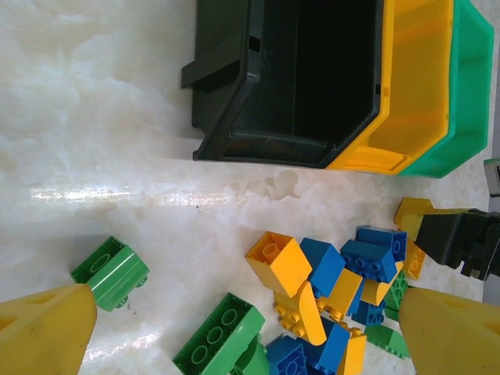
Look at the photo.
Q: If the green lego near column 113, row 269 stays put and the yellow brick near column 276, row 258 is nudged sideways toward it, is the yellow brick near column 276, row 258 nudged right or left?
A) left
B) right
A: A
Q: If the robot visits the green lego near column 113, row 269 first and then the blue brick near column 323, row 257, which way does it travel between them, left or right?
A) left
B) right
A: B
